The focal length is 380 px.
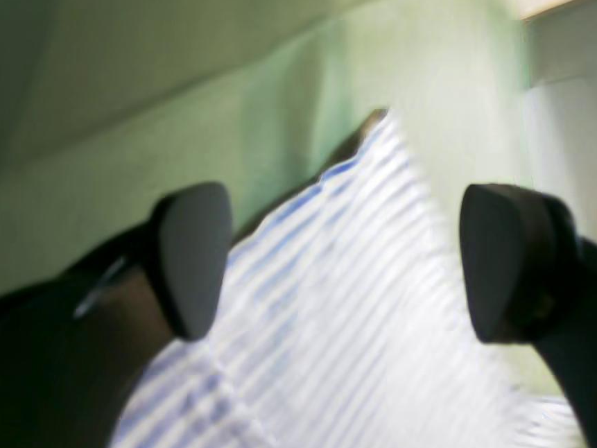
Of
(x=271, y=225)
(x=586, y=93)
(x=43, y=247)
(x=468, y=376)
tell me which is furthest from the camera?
(x=586, y=93)

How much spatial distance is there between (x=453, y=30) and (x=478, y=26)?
7.2 cm

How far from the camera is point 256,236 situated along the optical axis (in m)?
0.26

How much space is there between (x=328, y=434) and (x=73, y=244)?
0.733ft

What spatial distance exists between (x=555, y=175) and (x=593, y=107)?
0.12m

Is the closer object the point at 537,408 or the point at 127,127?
the point at 127,127

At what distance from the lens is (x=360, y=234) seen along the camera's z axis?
12.71 inches

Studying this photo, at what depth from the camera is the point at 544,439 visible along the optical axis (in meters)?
0.50

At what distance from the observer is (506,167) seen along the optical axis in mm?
494

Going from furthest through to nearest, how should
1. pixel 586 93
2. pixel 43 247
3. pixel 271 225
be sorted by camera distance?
pixel 586 93
pixel 271 225
pixel 43 247

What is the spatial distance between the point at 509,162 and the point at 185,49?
452 mm

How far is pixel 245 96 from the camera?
26.4 cm

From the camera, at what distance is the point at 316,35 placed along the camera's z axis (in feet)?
0.99

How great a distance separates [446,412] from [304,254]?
0.829 ft

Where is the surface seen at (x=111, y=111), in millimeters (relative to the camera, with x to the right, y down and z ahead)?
(-98, -60, 216)

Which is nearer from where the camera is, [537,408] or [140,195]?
[140,195]

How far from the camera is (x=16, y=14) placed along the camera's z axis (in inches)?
7.56

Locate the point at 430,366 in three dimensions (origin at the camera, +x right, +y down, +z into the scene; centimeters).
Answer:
(13.5, 14.6, 36.9)

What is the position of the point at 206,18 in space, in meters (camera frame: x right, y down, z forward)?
(-0.056, -0.129, 0.248)

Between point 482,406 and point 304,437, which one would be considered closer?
point 304,437

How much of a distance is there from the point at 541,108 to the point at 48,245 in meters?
0.67

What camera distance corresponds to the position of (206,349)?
243 millimetres

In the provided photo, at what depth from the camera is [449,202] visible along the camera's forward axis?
40.6 centimetres
